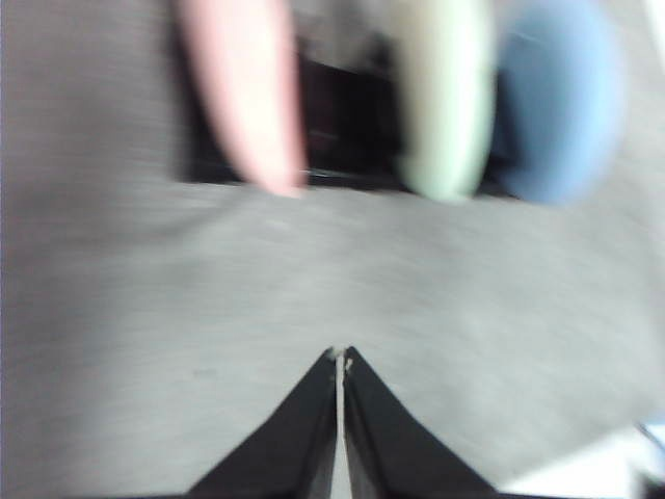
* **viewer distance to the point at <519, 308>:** 498 millimetres.
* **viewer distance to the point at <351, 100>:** 433 millimetres.
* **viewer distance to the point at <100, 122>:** 332 millimetres.
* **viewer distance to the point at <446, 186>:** 344 millimetres.
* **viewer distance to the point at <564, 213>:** 582 millimetres.
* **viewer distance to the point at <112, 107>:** 339 millimetres.
